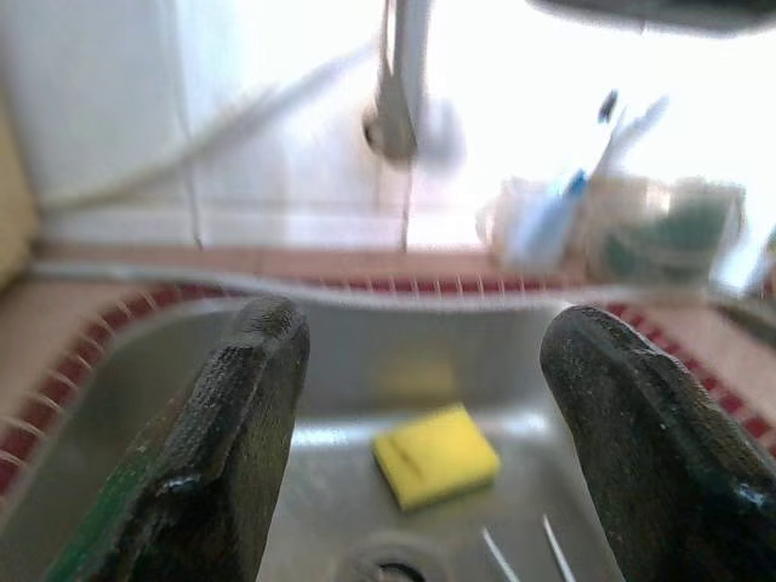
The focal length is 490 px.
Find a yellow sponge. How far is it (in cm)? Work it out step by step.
Location: (437, 456)
Endpoints: (383, 477), (487, 438)
Size in pixels = √((487 - 383)² + (477 - 438)²) = 111 px
Physical size ≈ 10.0 cm
Distance = focal length × physical size / size in pixels = 490 × 10.0 / 111 = 44.1 cm
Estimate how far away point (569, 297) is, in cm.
41.4
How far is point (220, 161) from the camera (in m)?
0.41
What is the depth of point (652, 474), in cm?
6.6
